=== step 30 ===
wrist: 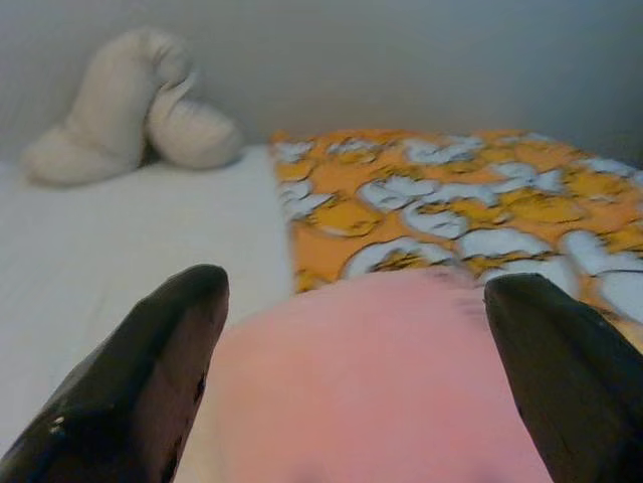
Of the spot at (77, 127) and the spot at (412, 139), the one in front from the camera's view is the spot at (77, 127).
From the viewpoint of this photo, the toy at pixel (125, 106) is 0.873 m away.
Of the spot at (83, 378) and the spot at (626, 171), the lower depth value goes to the spot at (83, 378).
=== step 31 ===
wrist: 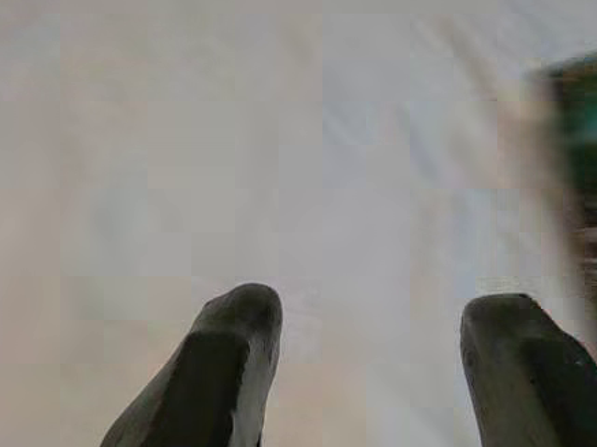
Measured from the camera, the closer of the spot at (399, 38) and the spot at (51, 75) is the spot at (51, 75).
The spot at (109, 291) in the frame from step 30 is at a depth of 0.547 m.
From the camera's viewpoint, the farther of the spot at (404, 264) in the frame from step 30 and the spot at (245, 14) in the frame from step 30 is the spot at (245, 14) in the frame from step 30.
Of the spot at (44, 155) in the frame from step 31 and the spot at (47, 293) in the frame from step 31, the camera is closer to the spot at (47, 293) in the frame from step 31.
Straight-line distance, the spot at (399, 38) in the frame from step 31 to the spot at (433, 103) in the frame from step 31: 0.079 m.
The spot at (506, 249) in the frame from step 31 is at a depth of 0.239 m.
